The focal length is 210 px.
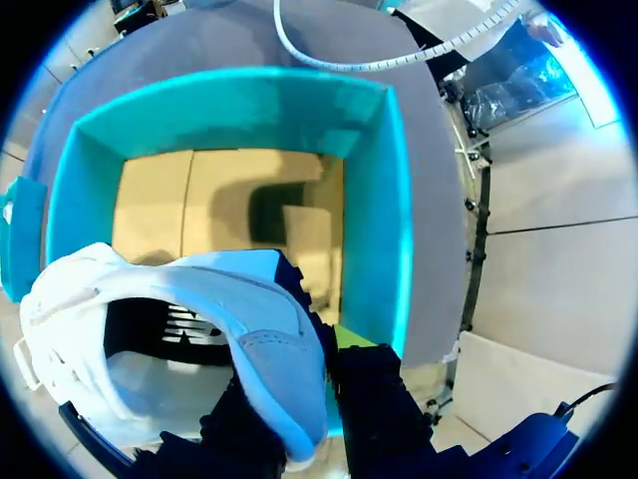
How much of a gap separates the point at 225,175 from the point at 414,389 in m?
1.663

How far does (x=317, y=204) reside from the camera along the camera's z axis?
266 millimetres

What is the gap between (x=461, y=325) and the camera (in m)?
1.138

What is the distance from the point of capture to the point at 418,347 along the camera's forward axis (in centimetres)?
29.2

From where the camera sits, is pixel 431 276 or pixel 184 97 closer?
pixel 184 97

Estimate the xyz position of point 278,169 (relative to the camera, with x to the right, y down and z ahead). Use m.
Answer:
(-0.050, -0.098, 0.260)

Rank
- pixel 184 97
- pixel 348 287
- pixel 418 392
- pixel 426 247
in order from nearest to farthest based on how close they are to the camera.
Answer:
1. pixel 184 97
2. pixel 348 287
3. pixel 426 247
4. pixel 418 392

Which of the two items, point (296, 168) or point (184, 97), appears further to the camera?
point (296, 168)

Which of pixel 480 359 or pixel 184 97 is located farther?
pixel 480 359

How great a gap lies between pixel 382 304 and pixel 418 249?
17.7 cm

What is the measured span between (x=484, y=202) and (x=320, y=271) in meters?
1.661

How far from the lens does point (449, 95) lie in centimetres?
125.3

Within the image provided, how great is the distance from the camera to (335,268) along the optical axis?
0.872ft

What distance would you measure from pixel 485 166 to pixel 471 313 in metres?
1.211

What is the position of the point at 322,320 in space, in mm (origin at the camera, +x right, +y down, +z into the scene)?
(7, 98, 259)

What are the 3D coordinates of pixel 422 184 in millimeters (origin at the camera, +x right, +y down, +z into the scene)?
(169, -97, 301)

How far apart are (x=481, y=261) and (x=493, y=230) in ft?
0.797

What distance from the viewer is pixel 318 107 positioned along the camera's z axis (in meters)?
0.171

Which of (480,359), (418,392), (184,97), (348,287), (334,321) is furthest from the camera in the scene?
(418,392)

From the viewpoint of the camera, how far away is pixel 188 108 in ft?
0.493

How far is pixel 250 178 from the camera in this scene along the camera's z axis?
25.3cm

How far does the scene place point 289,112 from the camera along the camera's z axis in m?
0.179

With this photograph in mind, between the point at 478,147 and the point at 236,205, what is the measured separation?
192.8cm
